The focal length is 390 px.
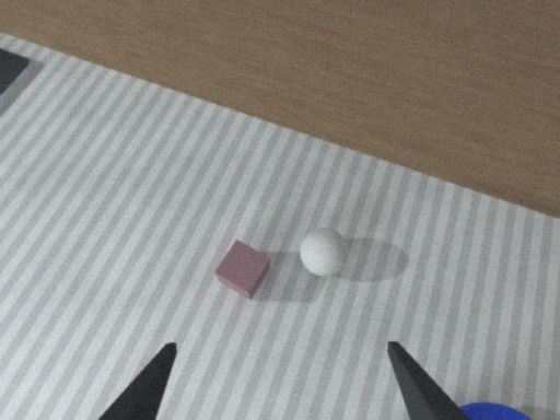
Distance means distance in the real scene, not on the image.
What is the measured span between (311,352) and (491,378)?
152 millimetres

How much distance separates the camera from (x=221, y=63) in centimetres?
154.5

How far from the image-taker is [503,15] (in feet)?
5.561

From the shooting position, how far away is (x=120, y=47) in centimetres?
156.8

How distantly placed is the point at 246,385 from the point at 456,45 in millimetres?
1718

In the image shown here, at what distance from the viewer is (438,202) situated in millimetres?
392

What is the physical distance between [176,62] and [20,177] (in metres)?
1.283

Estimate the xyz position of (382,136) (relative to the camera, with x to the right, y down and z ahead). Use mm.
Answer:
(374, -270, 1421)

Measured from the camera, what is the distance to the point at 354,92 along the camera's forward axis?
59.12 inches

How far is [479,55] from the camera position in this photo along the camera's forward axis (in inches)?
62.85

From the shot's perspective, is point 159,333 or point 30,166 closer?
point 159,333

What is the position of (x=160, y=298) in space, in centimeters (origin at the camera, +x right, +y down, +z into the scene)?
(-10.7, 7.9, 34.7)

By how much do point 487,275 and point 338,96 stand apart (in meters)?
1.233

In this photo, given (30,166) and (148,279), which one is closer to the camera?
(148,279)

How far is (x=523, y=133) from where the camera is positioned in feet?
4.724

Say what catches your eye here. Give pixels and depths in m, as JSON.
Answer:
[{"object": "block", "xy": [243, 269], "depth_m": 0.324}, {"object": "ball", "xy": [324, 252], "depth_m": 0.324}]

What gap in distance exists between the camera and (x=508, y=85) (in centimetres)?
153.3
